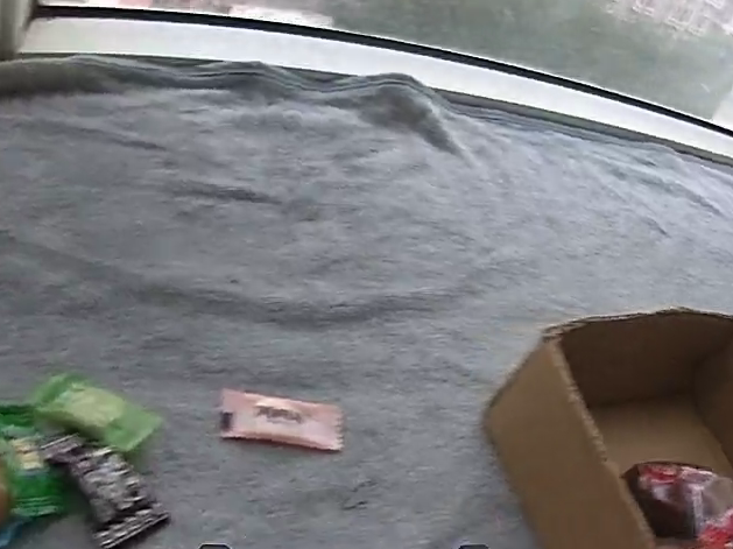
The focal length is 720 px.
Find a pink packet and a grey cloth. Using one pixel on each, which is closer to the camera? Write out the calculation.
Pink packet: at (280, 420), depth ≈ 29.3 cm
Grey cloth: at (242, 237), depth ≈ 35.7 cm
Depths: 29.3 < 35.7
Answer: pink packet
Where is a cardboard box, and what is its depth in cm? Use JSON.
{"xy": [545, 470], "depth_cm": 28.8}
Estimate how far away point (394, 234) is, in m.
0.399
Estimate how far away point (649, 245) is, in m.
0.507
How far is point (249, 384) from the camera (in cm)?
30.2
